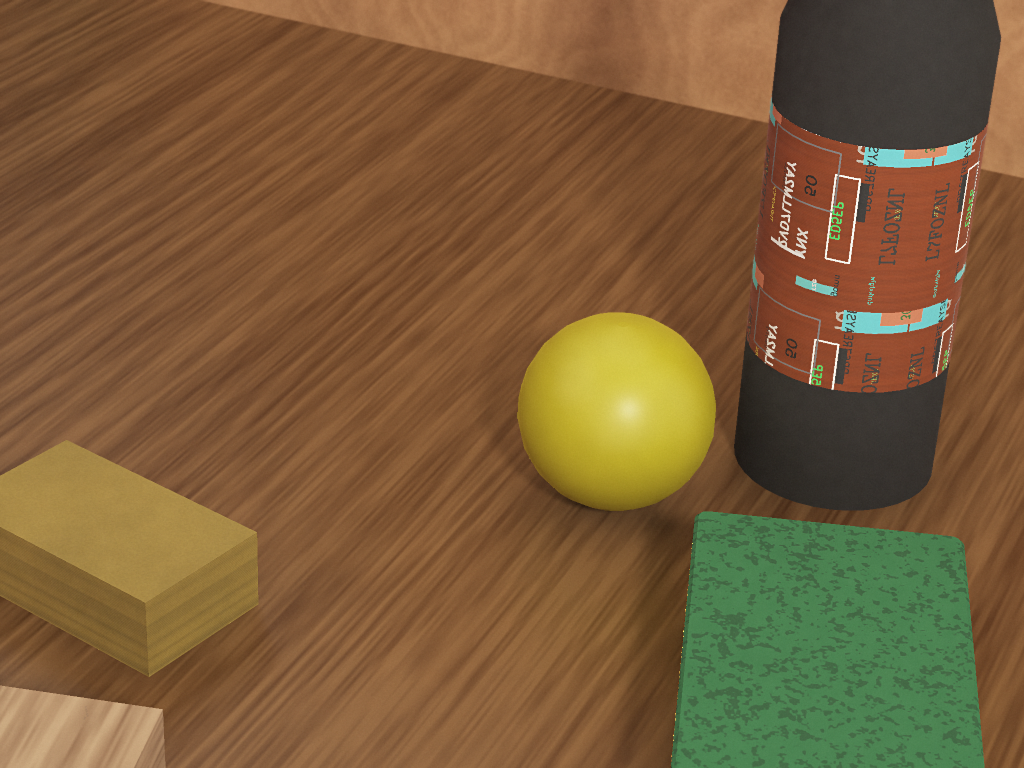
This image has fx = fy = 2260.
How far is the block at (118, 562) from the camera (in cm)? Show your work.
Real size ~ 4.8 cm
Edges: (81, 639), (156, 484)
Apparent size = sqrt((156 - 81)**2 + (639 - 484)**2) = 172 px
Depth = focal length * real size / apparent size = 2260 * 4.8 / 172 = 63.1 cm
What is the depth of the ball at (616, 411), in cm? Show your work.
Real size ~ 5.5 cm
Edges: (595, 315), (638, 507)
Apparent size = sqrt((638 - 595)**2 + (507 - 315)**2) = 197 px
Depth = focal length * real size / apparent size = 2260 * 5.5 / 197 = 63.1 cm
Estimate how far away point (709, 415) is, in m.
0.64
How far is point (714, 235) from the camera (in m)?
0.81
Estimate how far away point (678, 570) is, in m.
0.63
